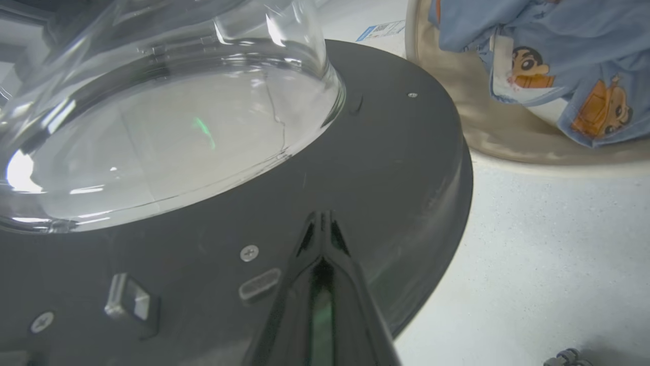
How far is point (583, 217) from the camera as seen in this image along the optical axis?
1.152ft

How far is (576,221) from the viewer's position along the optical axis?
364mm

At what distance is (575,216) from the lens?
36.3 cm
